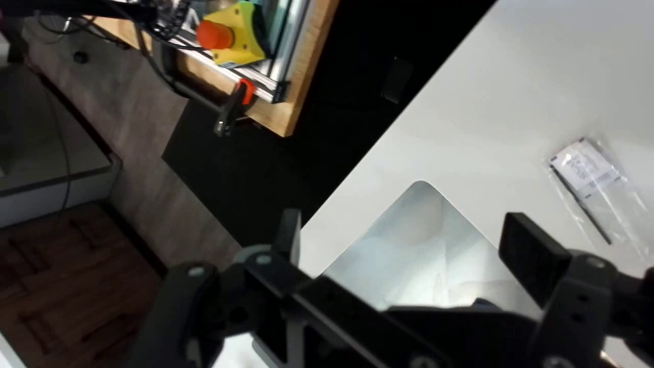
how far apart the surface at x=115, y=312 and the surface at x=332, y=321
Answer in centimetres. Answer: 230.6 centimetres
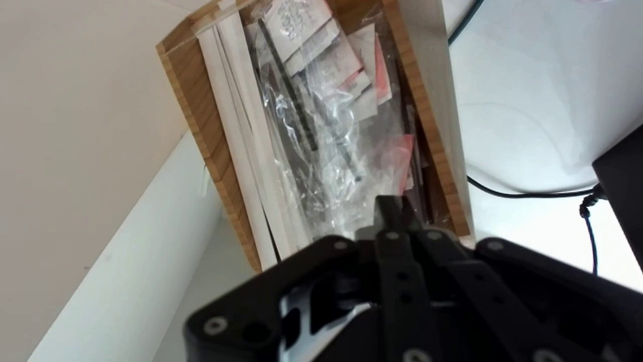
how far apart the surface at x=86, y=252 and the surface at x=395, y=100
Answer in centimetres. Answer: 22.7 centimetres
